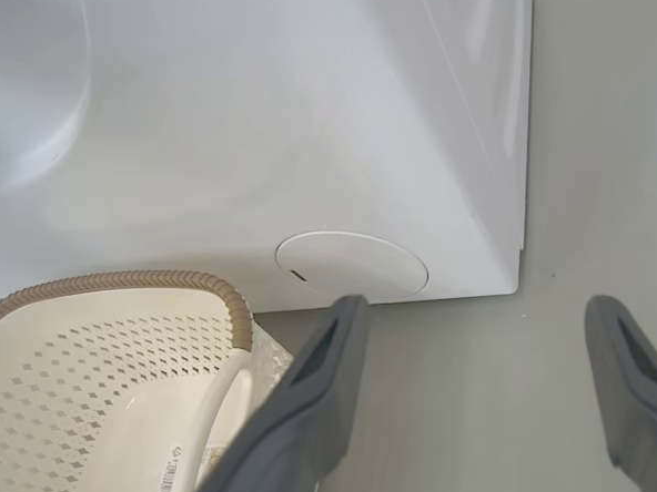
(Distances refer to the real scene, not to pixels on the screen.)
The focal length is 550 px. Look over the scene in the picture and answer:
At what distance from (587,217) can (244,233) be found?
0.255 meters

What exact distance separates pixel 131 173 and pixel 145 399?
0.291 m

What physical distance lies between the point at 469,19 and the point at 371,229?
0.143 meters

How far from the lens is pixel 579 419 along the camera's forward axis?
338 mm

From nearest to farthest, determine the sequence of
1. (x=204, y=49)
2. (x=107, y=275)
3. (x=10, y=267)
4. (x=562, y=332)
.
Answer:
(x=204, y=49), (x=562, y=332), (x=107, y=275), (x=10, y=267)

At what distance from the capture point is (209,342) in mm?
476

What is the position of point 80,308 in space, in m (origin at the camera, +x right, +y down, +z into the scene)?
(-0.185, 0.047, 0.473)

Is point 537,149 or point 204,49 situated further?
point 537,149

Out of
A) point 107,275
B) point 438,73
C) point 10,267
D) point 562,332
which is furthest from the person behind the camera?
point 10,267

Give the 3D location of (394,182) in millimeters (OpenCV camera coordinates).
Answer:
(35, -34, 291)

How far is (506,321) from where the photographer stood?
39.7cm

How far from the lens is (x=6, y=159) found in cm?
37.7

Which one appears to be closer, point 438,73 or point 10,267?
point 438,73

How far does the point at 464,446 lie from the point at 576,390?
0.086m

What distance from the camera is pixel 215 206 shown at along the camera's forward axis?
35.0cm

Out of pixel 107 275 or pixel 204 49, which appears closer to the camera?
pixel 204 49

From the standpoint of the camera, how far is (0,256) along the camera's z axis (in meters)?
0.484

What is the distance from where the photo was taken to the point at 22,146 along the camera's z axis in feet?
1.195

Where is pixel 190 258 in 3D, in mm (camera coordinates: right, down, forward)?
(-95, 8, 427)

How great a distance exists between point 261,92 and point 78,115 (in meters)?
0.103

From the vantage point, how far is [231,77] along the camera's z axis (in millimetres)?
246

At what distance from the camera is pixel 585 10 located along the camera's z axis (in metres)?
0.505

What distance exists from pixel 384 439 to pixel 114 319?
23.1cm
